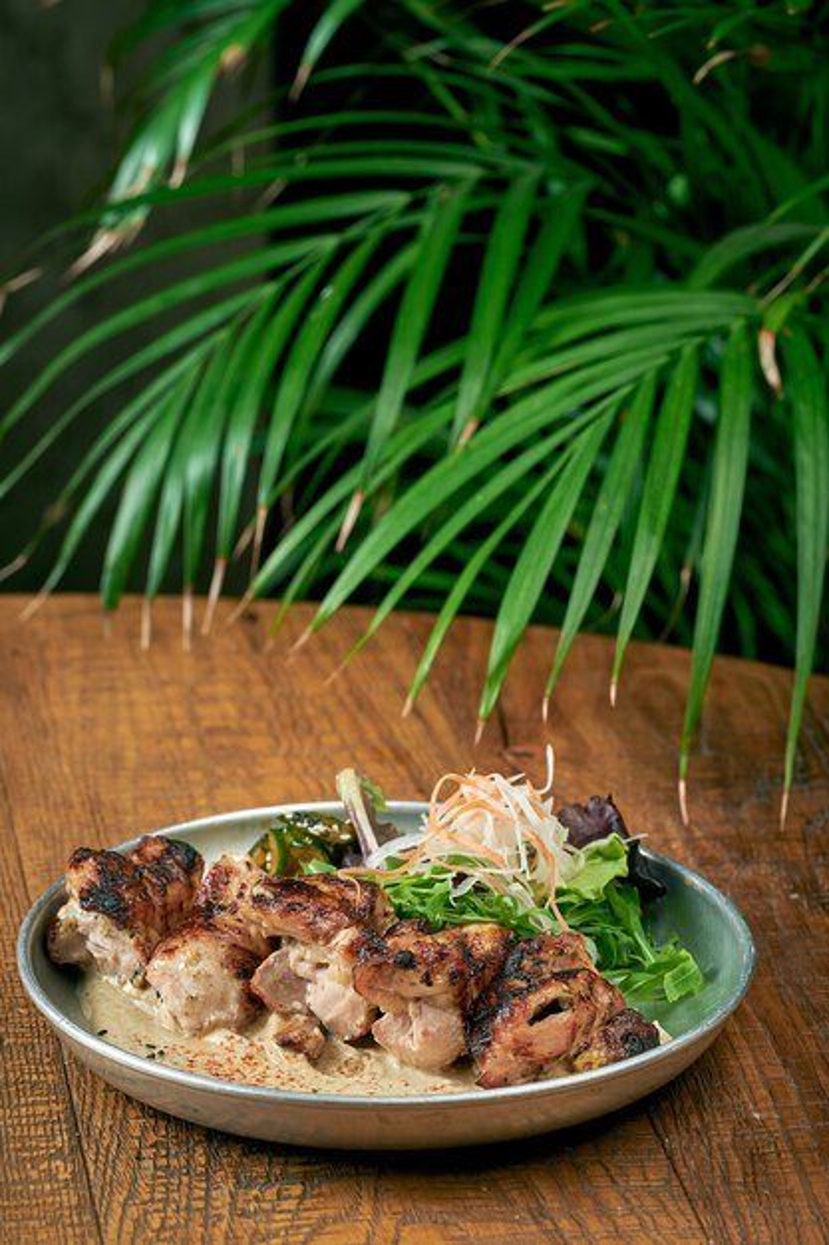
At its longest, the leafy salad garnish at [499, 870] measures roughly 15 cm.
From the lens, the food on plate at [390, 937] is about 95 cm away.
The real-world length of the food on plate at [390, 937] comes to approximately 21 cm.
The depth of the leafy salad garnish at [499, 870] is 100 cm.
The camera is separated from the ceramic plate at [412, 1112] by 89 cm.
